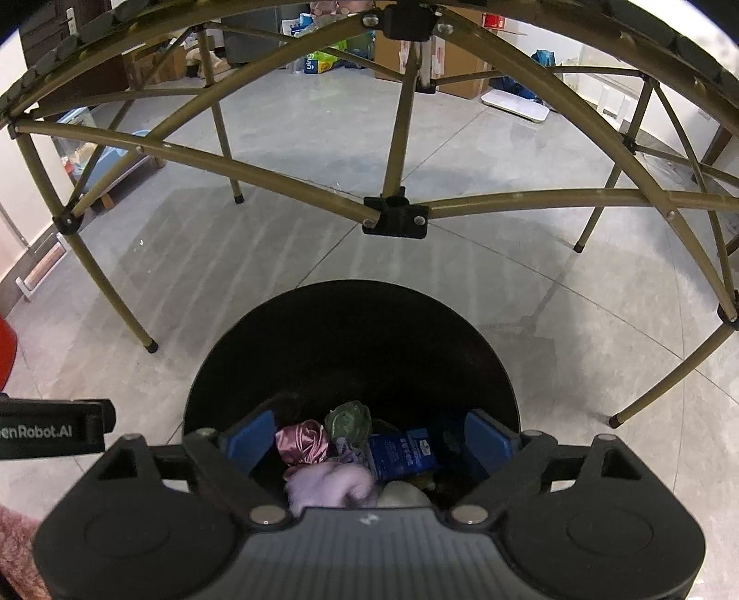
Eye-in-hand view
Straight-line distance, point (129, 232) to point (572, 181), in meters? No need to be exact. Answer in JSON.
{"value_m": 1.32}
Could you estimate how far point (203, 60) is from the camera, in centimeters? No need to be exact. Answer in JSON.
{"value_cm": 43}
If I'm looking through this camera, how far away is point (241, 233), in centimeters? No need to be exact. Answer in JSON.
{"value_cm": 69}
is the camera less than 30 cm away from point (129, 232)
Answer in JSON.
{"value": false}
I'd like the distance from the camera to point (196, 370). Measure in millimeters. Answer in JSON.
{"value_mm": 516}
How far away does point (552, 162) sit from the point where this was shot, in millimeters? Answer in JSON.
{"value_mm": 949}
